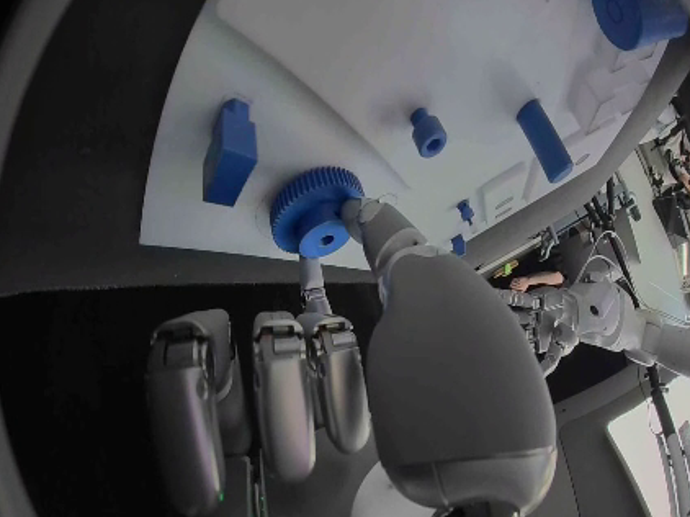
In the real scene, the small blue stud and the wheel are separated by 69 millimeters, point to point.
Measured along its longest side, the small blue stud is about 18 millimeters.
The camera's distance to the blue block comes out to 52 millimeters.
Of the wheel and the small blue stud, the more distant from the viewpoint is the wheel.
